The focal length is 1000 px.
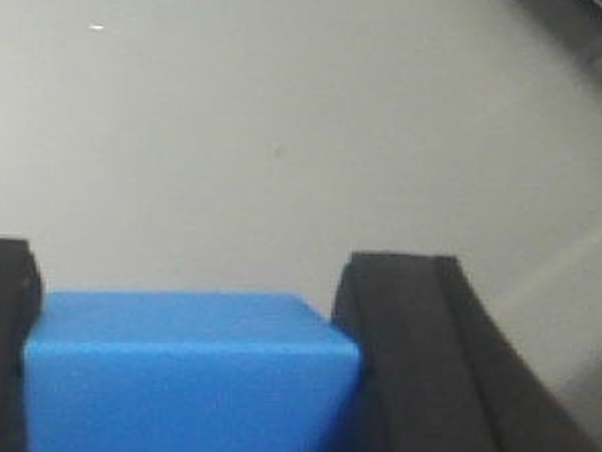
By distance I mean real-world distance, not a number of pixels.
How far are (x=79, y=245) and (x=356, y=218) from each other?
354mm

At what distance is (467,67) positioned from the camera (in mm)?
1463

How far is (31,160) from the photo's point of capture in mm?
1211

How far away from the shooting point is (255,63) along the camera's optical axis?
1369mm

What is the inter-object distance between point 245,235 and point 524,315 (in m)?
0.354

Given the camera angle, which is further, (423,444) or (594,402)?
(594,402)

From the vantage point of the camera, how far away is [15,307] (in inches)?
4.26

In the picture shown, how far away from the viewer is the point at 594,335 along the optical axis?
1315mm

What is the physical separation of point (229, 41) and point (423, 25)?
0.975 ft

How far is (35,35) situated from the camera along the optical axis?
1.292m

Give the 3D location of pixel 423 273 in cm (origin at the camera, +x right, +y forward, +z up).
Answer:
(1.4, 12.1, -0.5)

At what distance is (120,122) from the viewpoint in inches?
49.98

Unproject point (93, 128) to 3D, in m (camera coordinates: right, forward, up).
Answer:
(-0.262, 1.254, 0.123)

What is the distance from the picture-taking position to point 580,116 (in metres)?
1.469

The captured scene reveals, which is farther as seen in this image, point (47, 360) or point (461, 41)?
point (461, 41)

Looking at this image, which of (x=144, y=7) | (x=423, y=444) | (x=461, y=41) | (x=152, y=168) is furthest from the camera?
(x=461, y=41)

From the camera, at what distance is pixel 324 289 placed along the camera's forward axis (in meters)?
1.238

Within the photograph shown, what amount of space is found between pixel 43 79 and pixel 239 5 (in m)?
0.313

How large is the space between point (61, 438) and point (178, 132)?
1.190 metres

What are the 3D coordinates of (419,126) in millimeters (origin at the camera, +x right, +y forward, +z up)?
(161, 1394, 137)

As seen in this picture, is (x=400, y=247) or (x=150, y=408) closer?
(x=150, y=408)

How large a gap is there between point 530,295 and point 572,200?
0.164 meters

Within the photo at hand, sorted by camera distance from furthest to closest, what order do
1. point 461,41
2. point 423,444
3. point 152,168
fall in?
point 461,41
point 152,168
point 423,444
